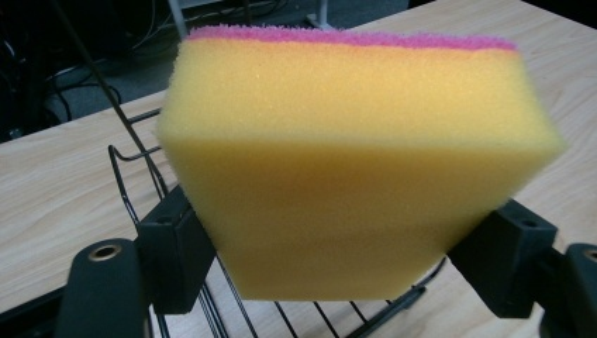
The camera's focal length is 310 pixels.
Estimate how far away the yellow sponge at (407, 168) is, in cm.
5.1
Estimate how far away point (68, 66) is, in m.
1.538
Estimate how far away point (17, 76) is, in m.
1.346
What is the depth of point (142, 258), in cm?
6.7
